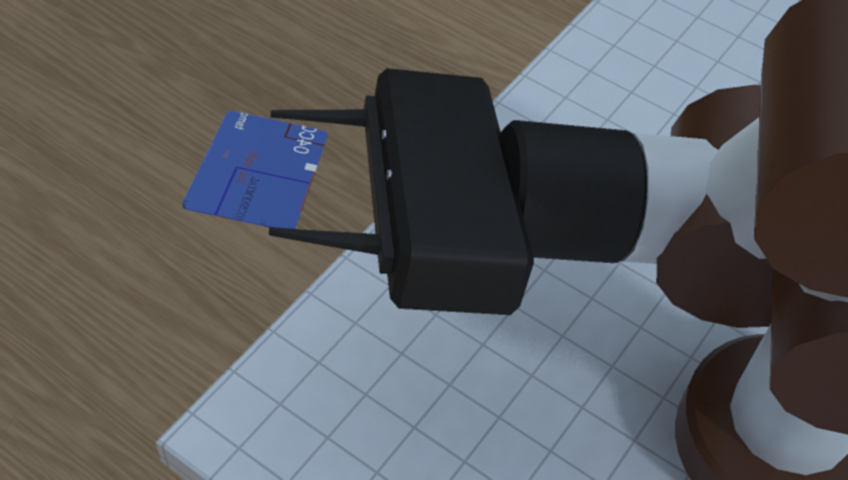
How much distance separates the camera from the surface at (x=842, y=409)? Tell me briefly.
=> The surface at (x=842, y=409) sits about 20.3 inches away.
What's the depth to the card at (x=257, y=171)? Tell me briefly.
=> 21.3 inches from the camera.
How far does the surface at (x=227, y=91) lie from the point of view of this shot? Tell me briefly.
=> Around 75.2 inches.
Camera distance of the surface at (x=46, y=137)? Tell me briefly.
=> Looks like 71.9 inches.
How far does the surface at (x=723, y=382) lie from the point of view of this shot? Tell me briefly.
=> 24.8 inches, roughly.
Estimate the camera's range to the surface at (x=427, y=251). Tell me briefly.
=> 19.3 inches, roughly.
